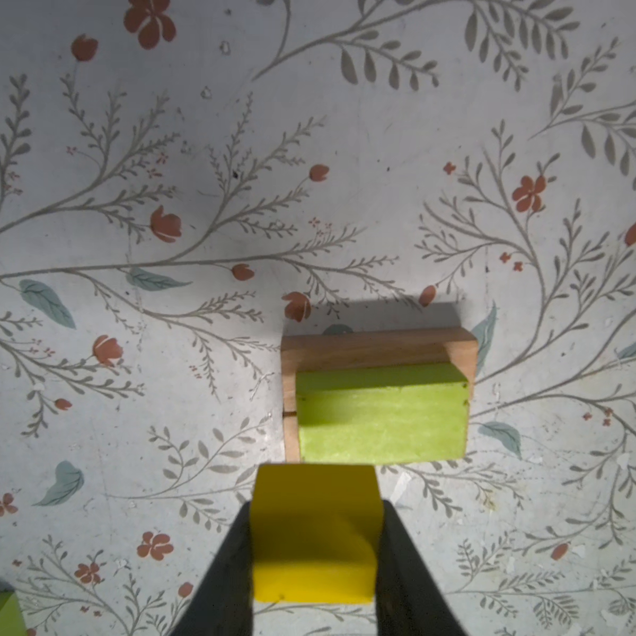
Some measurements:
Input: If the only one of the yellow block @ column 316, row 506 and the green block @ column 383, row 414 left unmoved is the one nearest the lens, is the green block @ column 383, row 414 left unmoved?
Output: no
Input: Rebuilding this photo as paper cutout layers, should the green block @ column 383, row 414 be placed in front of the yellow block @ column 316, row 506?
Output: no
